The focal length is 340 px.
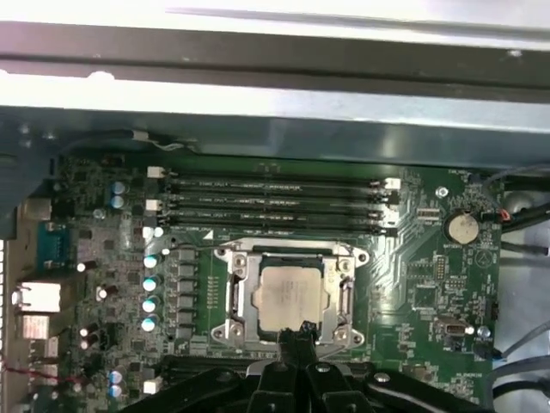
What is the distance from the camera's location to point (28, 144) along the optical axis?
0.536 feet

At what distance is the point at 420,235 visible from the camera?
23.2 cm

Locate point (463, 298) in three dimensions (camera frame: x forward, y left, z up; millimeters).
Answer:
(234, -132, -61)

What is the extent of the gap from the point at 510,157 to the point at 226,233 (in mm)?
172

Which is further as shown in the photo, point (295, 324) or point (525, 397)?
point (525, 397)

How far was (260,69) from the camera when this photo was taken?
0.252ft

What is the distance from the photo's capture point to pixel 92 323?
226mm

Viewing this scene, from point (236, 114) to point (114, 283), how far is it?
0.193 meters

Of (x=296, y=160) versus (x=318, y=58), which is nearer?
(x=318, y=58)

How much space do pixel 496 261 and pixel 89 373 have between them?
0.923ft

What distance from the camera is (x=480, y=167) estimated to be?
0.707ft

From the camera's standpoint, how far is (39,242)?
0.214 metres

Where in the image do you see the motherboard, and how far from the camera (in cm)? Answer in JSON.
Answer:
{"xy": [430, 284], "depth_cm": 23.3}

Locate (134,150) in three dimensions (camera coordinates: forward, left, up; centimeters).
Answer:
(22.2, 9.1, 4.0)

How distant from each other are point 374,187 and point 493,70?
151 millimetres

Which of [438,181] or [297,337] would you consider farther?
[438,181]

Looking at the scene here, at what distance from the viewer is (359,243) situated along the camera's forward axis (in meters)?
0.231

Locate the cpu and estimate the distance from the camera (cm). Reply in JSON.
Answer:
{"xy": [287, 297], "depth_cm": 22.3}

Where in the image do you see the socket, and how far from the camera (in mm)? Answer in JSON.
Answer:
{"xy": [231, 295], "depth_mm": 224}

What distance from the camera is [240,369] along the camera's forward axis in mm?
227
